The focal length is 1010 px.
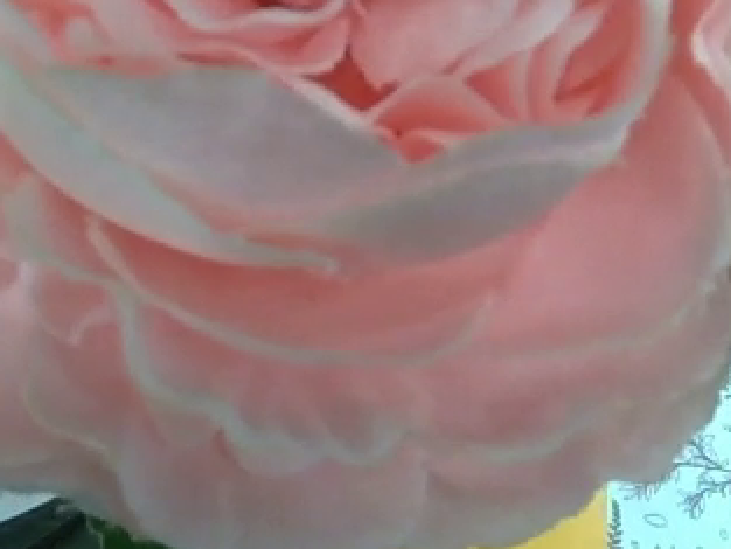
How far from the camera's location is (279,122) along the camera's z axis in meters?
0.060

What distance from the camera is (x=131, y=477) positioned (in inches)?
2.62

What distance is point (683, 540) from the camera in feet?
1.386

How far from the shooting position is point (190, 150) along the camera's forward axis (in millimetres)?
62

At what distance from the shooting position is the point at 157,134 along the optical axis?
62mm

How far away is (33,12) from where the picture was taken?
0.062m

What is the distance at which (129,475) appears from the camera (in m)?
0.067

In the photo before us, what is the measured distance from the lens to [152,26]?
0.061 m
